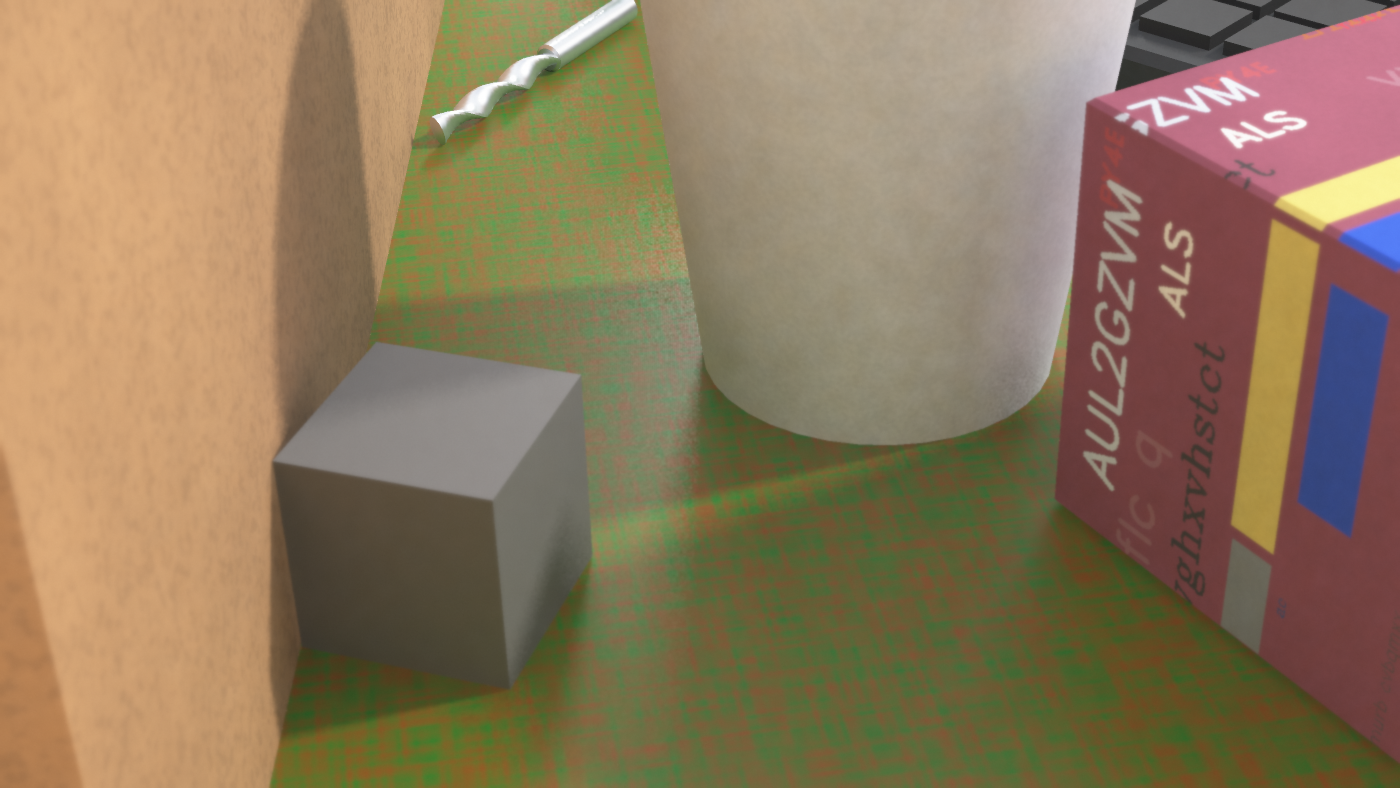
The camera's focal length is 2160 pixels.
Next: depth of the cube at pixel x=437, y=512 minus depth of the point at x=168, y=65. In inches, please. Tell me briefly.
It's 1.7 inches farther away.

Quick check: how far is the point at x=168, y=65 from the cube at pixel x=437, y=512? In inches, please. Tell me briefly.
About 2.8 inches.

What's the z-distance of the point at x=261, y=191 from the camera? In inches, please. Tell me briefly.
That's 10.9 inches.

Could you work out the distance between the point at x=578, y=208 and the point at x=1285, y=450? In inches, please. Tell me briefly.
I get 6.6 inches.

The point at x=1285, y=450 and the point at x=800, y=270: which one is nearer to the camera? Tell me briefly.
The point at x=1285, y=450 is closer.

